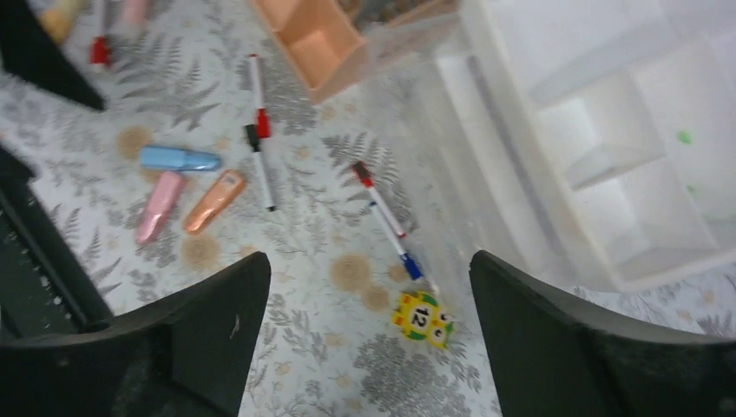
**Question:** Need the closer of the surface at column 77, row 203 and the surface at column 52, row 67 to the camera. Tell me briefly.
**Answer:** That would be the surface at column 52, row 67.

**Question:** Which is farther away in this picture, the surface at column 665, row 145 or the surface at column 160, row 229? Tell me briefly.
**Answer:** I'd go with the surface at column 160, row 229.

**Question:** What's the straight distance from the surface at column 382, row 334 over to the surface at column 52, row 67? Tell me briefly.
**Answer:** It comes to 395 mm.

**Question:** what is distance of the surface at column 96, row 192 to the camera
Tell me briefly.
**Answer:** Depth: 416 mm.

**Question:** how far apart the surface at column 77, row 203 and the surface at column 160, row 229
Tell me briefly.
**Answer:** Around 94 mm.

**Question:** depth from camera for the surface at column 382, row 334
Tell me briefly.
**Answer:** The camera is 434 mm from the surface at column 382, row 334.

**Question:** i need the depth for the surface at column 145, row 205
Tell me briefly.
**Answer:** 421 mm from the camera.

